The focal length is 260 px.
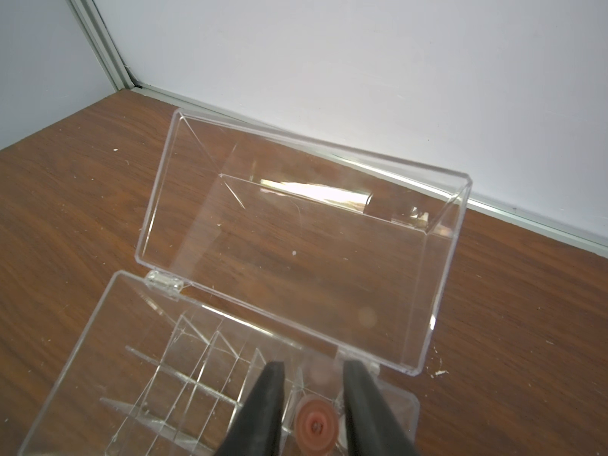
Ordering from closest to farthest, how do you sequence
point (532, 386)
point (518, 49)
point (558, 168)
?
point (532, 386) < point (518, 49) < point (558, 168)

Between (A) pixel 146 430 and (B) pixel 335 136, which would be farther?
(B) pixel 335 136

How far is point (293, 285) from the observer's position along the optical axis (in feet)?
0.880

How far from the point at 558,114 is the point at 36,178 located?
0.656 m

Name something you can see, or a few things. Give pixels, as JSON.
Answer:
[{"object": "pink tube", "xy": [315, 428]}]

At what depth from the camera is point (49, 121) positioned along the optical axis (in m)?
0.464

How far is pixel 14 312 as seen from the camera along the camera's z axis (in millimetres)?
248

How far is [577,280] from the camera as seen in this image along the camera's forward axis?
0.893ft

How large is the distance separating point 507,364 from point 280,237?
243mm

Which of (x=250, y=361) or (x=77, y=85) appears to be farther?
(x=77, y=85)

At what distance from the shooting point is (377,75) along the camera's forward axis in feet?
1.024

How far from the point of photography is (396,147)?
0.358m

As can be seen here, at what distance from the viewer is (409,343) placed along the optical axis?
232mm

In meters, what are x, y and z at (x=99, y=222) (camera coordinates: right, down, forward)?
(-0.261, -0.007, 0.321)

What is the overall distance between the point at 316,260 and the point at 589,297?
0.278 meters

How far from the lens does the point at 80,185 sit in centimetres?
36.2

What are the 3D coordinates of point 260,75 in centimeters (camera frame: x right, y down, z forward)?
(-6.7, -22.0, 39.3)

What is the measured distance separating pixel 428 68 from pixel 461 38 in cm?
3.6
